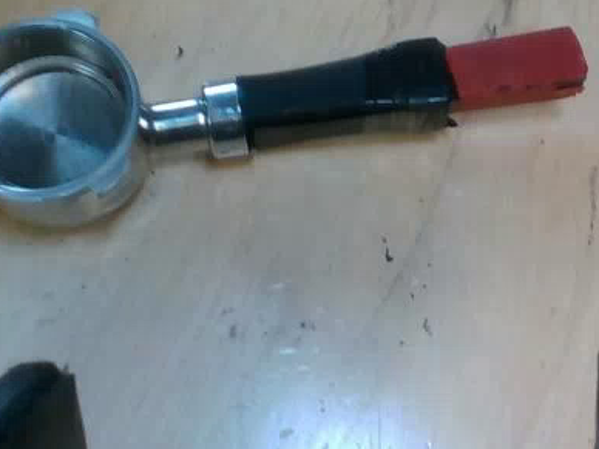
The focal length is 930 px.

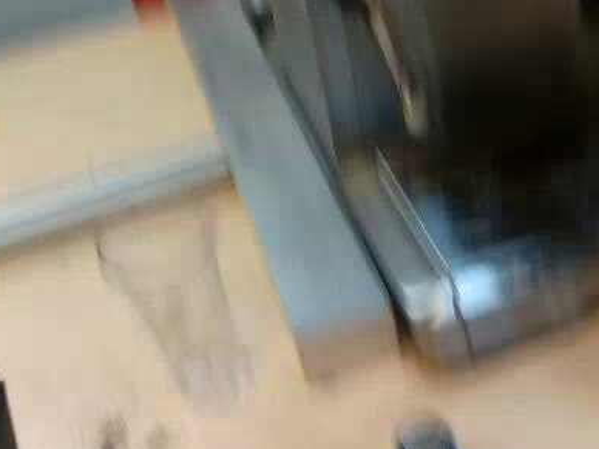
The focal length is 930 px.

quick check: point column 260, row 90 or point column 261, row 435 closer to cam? point column 261, row 435
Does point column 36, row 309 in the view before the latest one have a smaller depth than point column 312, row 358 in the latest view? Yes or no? yes
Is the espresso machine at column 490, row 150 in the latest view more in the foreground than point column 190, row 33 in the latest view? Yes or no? yes
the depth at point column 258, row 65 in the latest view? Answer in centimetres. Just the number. 63.7
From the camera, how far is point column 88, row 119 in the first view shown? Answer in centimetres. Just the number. 30.1
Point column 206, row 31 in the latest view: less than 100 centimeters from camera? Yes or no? yes
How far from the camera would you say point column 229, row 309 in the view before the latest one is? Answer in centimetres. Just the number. 29.9
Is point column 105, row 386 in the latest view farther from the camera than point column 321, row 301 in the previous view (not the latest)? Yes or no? yes
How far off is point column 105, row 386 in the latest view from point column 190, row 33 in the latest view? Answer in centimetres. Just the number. 28.3
